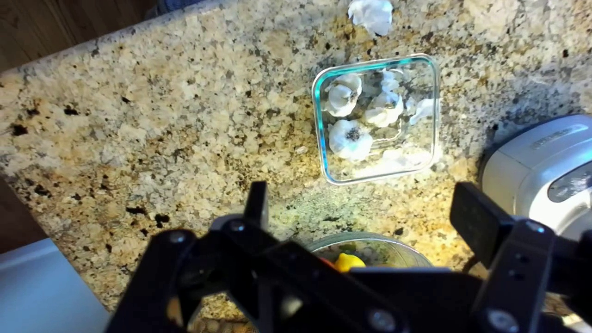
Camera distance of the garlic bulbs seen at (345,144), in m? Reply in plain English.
0.475 m, roughly.
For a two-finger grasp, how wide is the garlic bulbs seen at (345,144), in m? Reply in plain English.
That'd be about 0.063 m.
